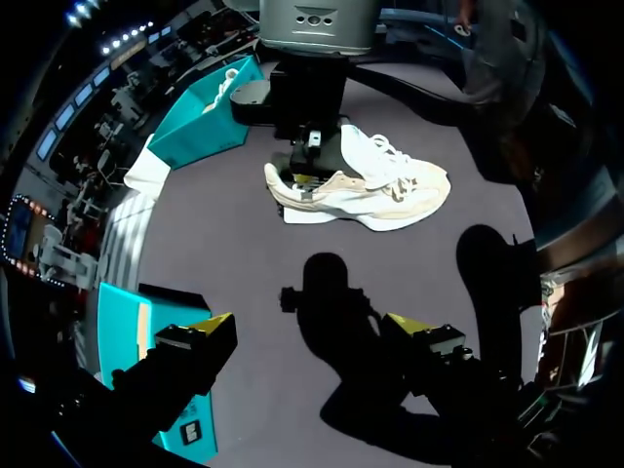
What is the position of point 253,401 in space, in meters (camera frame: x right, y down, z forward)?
(-0.100, 0.284, 0.268)

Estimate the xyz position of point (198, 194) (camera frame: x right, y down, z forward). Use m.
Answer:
(-0.287, -0.114, 0.468)

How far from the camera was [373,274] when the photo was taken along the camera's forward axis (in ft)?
0.973

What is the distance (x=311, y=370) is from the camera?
0.882ft

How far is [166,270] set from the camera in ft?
1.371

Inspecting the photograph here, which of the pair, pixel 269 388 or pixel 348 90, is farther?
pixel 348 90

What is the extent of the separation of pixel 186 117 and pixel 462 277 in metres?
0.929

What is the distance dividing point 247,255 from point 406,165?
0.303m

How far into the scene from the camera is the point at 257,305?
0.328 metres

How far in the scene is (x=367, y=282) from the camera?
296 millimetres

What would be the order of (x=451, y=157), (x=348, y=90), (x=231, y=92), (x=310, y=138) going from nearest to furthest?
(x=310, y=138) → (x=451, y=157) → (x=231, y=92) → (x=348, y=90)

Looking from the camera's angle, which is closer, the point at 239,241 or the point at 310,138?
the point at 310,138

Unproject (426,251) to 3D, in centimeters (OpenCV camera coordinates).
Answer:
(18.1, 1.9, 28.4)

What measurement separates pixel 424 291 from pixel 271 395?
0.297 metres

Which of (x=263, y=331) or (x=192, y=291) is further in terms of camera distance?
(x=192, y=291)

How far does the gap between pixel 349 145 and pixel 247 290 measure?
0.921ft

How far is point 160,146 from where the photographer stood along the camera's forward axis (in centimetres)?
44.2

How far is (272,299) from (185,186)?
42.3 cm

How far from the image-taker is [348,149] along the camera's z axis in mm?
204

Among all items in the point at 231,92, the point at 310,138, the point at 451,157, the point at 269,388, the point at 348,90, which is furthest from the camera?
the point at 348,90

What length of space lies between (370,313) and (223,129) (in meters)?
0.504

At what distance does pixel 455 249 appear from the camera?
27.0 centimetres

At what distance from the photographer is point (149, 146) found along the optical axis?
42.8 cm
